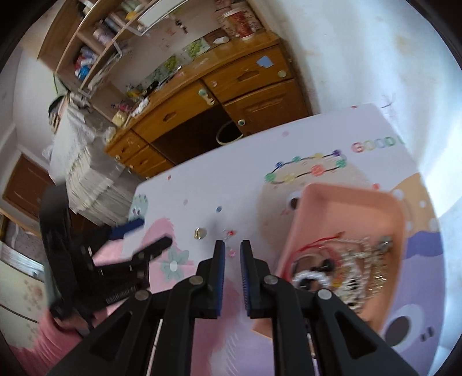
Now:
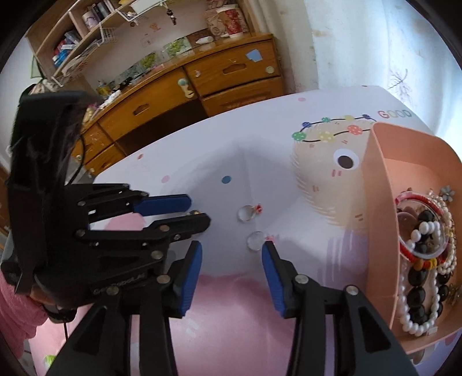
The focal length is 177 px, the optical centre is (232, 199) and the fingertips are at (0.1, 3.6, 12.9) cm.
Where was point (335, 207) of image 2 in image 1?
[274, 238]
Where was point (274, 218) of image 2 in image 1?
[238, 240]
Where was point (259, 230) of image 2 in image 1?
[229, 246]
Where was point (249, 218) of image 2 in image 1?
[226, 238]
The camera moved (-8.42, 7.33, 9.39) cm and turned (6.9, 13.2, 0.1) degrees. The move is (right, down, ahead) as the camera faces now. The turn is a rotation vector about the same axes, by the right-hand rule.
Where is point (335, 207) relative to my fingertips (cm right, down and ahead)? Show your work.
Same point in image 1: (274, 238)
Lens distortion: too large to triangulate
Estimated depth ≈ 13.4 cm
Right of the camera ≈ 8.9 cm
Down from the camera ≈ 0.7 cm
From the fingertips = (right, down, depth) − fingertips = (8.9, 0.7, 13.4) − (0.1, 3.6, 12.9) = (8.8, -2.9, 0.5) cm
Between the fingers? no
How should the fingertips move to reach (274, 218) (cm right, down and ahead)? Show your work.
Same point in image 1: (238, 240)
Lens distortion: small
Corrected for the turn = (238, 240) rotated by (-6.9, -13.2, -0.1) degrees = (196, 264)
Parallax in x = 196 − 274 = -78 px
Pixels from centre = 196 − 232 = -36 px
Depth = (focal length × move right − pixels from centre × move ahead) ÷ parallax = (177 × (-8.42) − (-36) × 9.39) ÷ (-78) = (-1490.34 − (-338.04)) ÷ (-78) = -1152.3 ÷ (-78) = 14.8 cm
Right of the camera = (x − centre x) × depth ÷ focal length = (274 − 232) × 14.8 ÷ 177 = 3.5 cm
Down from the camera = (y − centre y) × depth ÷ focal length = (218 − 199) × 14.8 ÷ 177 = 1.6 cm
From the fingertips = (right, down, depth) − fingertips = (3.5, 1.6, 14.8) − (0.1, 3.6, 12.9) = (3.4, -2.0, 1.9) cm
Between the fingers? no
